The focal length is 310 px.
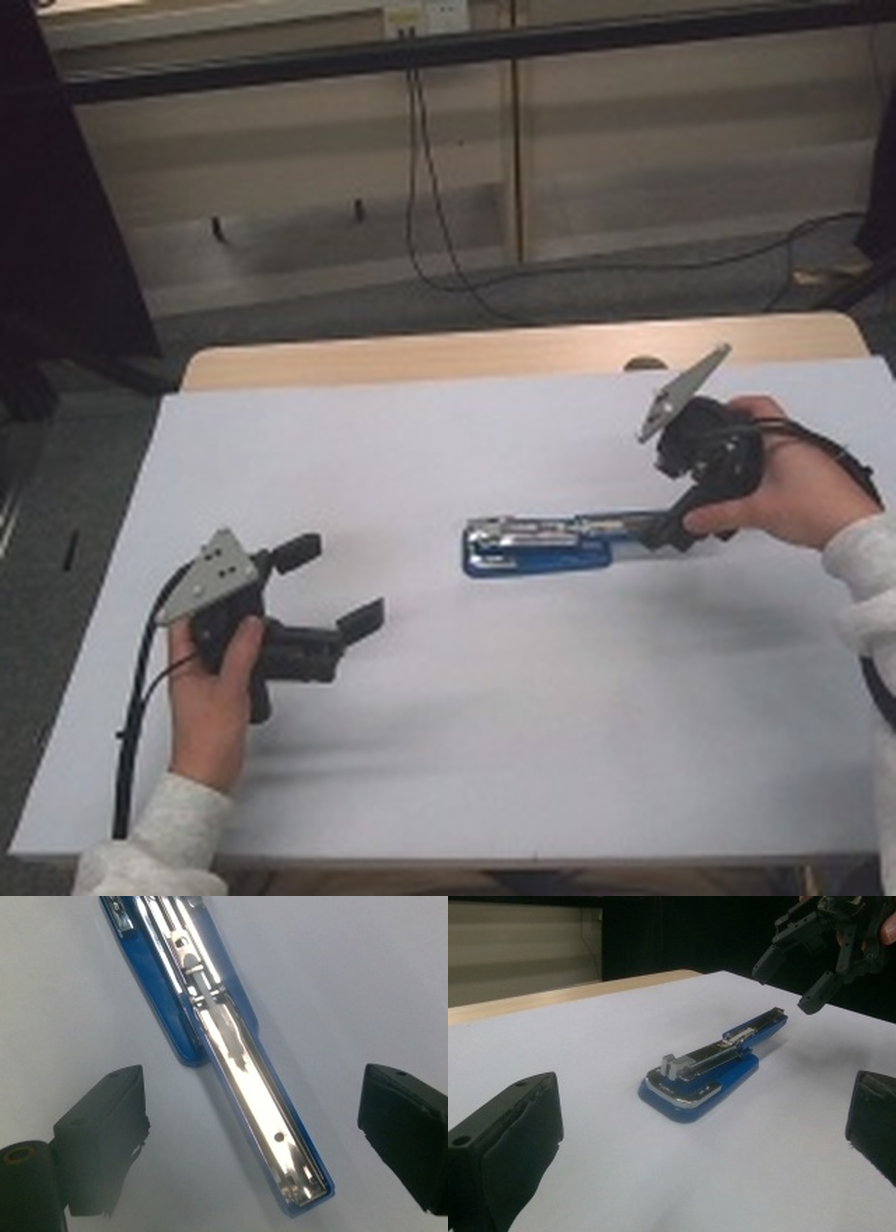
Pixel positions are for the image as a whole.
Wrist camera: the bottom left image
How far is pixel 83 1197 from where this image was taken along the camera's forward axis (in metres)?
0.07

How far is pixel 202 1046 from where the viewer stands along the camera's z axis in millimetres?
160

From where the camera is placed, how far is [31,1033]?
17.1 centimetres

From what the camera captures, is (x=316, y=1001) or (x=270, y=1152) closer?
(x=270, y=1152)

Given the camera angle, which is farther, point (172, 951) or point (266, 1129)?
point (172, 951)

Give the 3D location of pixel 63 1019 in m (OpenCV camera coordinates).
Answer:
(-0.092, -0.025, 0.174)

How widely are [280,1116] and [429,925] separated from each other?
0.17 m

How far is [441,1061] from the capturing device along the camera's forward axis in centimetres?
17.9

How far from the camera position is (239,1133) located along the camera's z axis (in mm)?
165

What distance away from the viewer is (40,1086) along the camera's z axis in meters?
0.17

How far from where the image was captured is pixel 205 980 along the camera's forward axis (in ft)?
0.49

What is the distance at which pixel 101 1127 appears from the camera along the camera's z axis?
0.213 ft

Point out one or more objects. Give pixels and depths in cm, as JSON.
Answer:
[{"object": "metal staple rail", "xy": [247, 1086], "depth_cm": 13.8}]

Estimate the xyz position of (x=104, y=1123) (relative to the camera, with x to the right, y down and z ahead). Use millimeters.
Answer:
(-26, 13, 66)

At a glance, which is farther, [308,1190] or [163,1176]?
[163,1176]

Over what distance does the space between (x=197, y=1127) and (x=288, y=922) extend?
141mm

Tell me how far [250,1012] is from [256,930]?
0.222 feet

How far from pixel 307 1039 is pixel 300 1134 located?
0.07 meters
